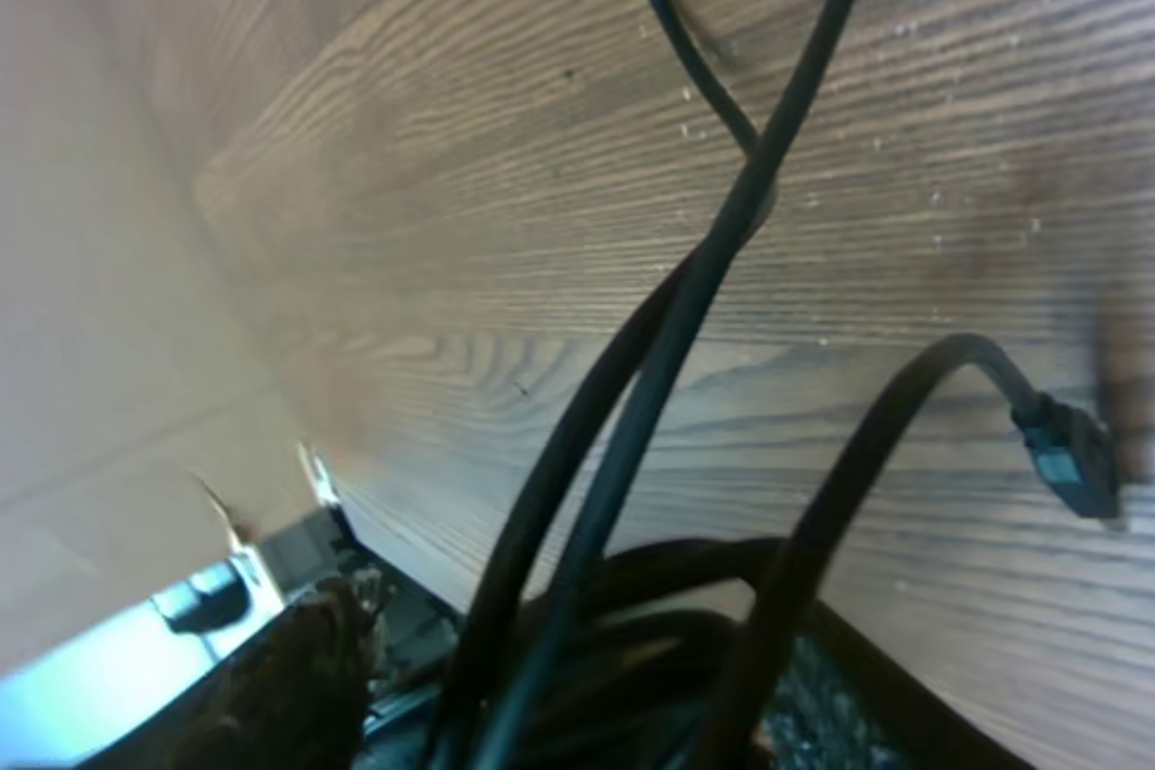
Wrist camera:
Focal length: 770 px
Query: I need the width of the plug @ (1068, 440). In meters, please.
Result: 0.017 m.
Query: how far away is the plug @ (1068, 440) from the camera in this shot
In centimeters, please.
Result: 16.4 cm.
